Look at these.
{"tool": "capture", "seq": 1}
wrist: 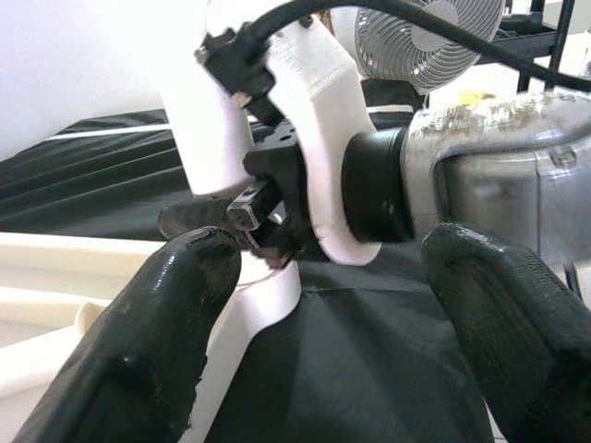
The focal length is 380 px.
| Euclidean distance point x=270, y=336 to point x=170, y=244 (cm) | 19.4 |
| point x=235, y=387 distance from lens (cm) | 23.2 |
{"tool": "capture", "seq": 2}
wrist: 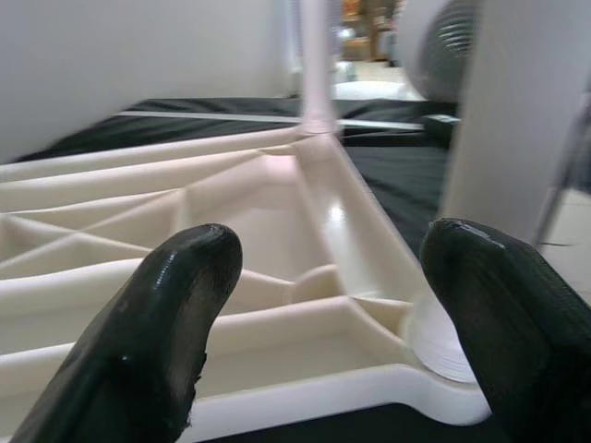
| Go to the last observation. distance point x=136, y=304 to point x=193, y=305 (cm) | 1.2 |
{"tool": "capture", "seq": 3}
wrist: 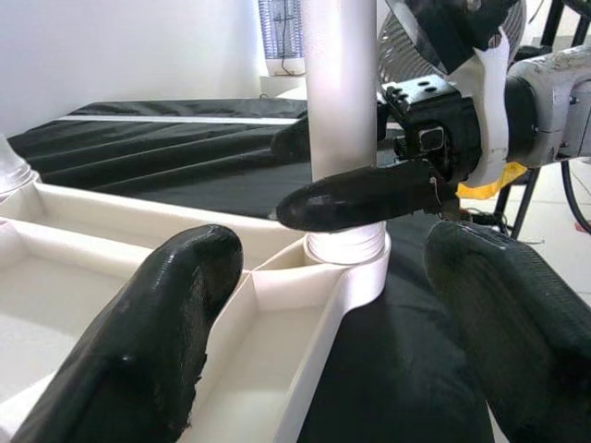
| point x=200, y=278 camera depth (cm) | 7.6 |
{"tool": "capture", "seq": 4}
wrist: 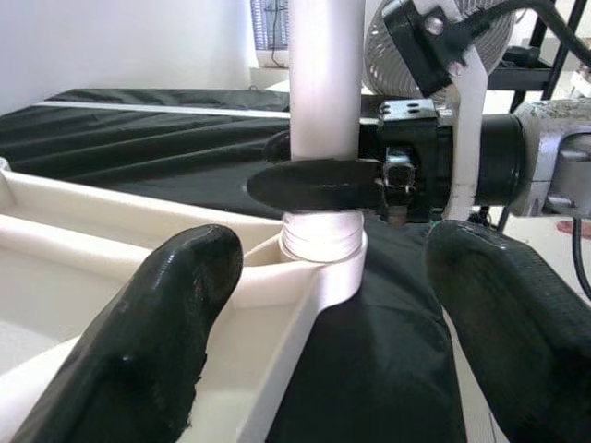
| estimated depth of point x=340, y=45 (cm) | 17.7 |
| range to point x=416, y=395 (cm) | 20.7 |
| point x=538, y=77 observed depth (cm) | 84.2 |
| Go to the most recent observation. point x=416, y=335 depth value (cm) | 24.0 |
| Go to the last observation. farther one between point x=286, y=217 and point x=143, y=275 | point x=286, y=217 |
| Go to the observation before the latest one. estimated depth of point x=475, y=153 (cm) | 18.3 |
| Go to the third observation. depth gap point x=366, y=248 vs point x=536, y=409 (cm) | 18.2 |
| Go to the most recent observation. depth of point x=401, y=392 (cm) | 21.0 |
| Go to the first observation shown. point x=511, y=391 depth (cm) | 6.6 |
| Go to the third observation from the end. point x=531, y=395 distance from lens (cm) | 6.3 |
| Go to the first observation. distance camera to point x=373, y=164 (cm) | 13.2 |
